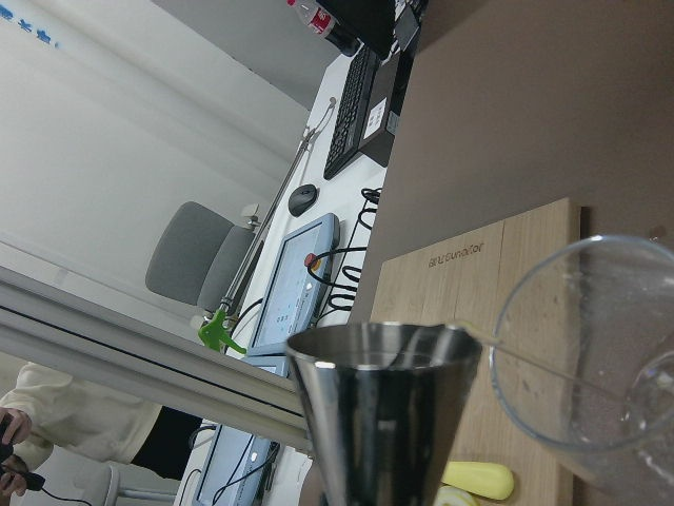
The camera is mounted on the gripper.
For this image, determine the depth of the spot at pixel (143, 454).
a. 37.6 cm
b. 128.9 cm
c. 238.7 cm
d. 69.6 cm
b.
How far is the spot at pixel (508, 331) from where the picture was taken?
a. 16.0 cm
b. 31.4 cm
a.
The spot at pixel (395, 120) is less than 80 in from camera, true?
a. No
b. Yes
b.
